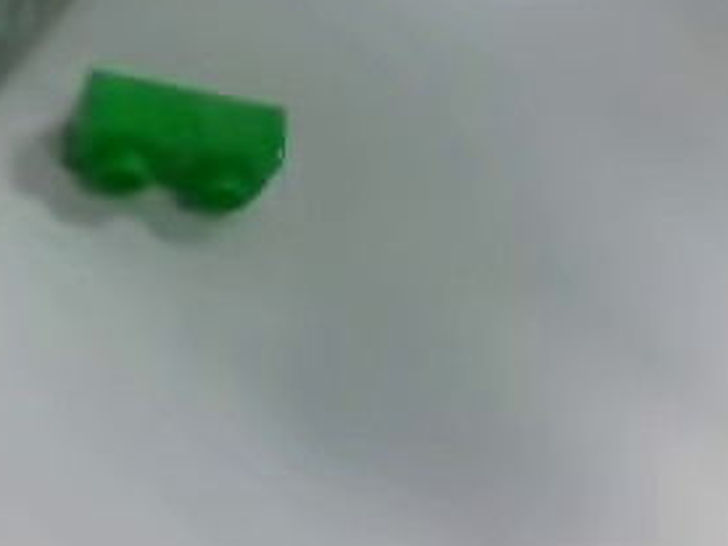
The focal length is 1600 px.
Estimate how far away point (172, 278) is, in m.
0.247
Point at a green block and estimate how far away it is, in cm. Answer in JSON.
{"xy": [138, 135], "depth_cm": 23.8}
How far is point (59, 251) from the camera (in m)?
0.243
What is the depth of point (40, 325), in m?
0.237
